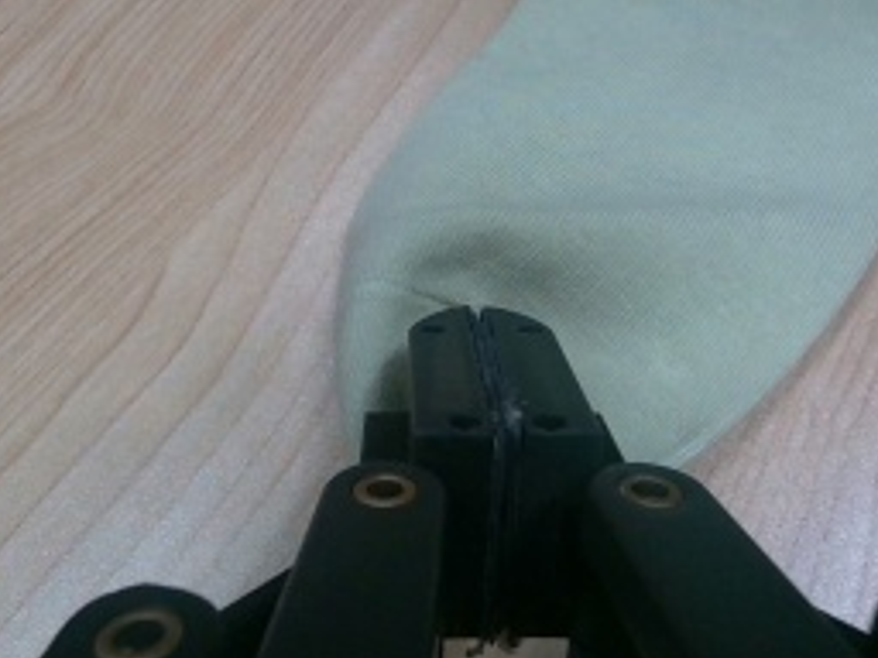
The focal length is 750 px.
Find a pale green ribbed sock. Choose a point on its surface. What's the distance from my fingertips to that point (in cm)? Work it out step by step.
Where the fingertips would meet: at (468, 399), depth ≈ 11.4 cm
Pale green ribbed sock: at (639, 186), depth ≈ 11.2 cm
Forward = object depth - fingertip depth = 11.2 - 11.4 = -0.2 cm
Right of the fingertips ≈ 2.6 cm
Down from the fingertips ≈ -3.2 cm
Straight-line distance = √(forward² + right² + down²) = √((-0.2)² + 2.6² + (-3.2)²) = 4.1 cm
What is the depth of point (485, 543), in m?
0.076
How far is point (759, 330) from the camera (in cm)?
11.5
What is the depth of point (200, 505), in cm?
11.3
